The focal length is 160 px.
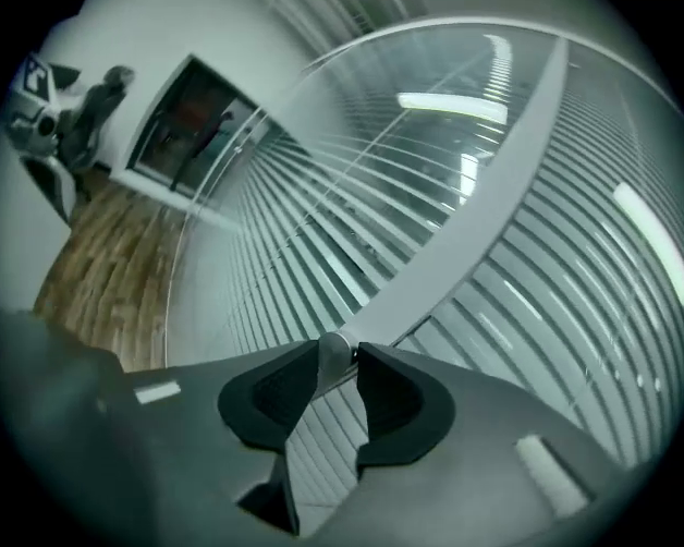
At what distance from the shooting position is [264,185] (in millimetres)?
382

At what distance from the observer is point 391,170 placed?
18.6 centimetres

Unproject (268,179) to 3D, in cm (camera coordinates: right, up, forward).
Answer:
(-19.7, 25.1, 38.1)

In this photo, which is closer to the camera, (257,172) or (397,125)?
(397,125)

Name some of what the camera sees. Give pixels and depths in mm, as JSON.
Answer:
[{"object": "small silver knob", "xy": [333, 349], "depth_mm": 116}]

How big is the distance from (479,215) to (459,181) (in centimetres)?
6.3

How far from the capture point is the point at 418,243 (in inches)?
5.81

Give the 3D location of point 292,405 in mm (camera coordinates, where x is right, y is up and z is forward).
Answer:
(-26, -69, 71)

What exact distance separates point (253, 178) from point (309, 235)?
0.410 meters

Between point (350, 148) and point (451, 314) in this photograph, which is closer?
point (451, 314)

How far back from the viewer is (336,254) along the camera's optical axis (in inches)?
7.84

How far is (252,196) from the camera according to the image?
402mm

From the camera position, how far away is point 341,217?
0.686 feet

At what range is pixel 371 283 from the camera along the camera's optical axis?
0.165 meters

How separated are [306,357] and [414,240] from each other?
137mm

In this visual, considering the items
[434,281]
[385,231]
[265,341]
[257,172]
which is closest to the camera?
[434,281]

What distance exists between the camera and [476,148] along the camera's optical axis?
13.0cm

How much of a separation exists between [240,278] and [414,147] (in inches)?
15.05
